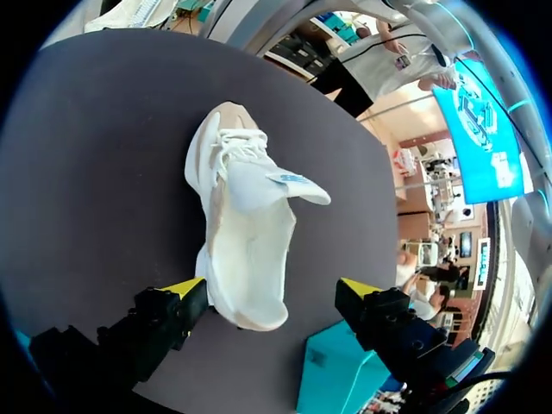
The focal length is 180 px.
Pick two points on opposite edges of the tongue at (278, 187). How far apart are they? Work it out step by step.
True size ≈ 6.7 cm
Opposite edges: (228, 187), (318, 187)
Apparent size = 318 − 228 = 90 px
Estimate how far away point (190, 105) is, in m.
0.231
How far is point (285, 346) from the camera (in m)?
0.285
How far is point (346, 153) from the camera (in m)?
0.471
